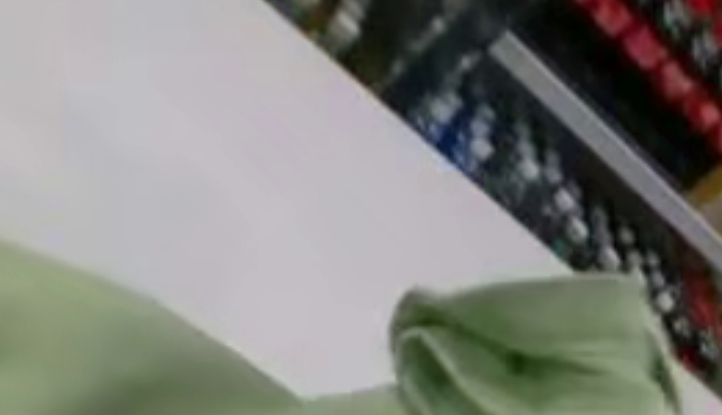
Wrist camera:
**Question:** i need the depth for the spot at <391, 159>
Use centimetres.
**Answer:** 51.7 cm.

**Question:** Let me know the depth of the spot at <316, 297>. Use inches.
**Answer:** 15.5 in.

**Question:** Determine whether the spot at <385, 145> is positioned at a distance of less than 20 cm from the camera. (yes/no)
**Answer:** No.

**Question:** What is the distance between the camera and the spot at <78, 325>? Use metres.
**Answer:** 0.282 m.

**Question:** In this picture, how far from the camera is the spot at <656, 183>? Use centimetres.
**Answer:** 133.3 cm.

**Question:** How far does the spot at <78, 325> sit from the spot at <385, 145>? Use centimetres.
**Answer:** 26.8 cm.

